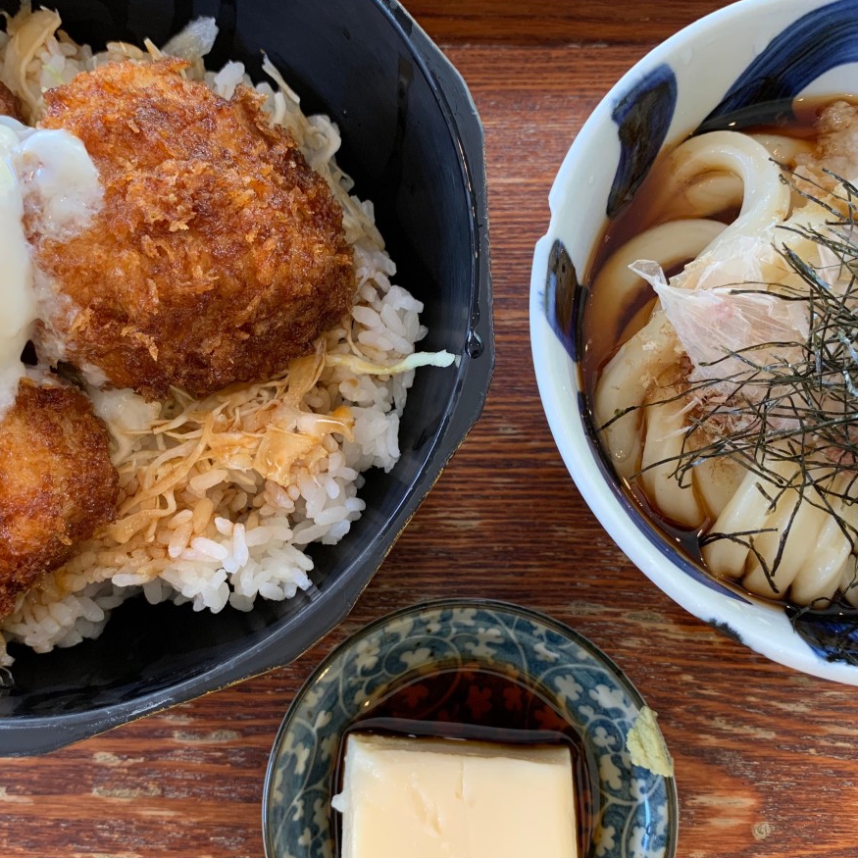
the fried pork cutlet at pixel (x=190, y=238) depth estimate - 29 centimetres
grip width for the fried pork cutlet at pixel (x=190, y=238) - 7 centimetres
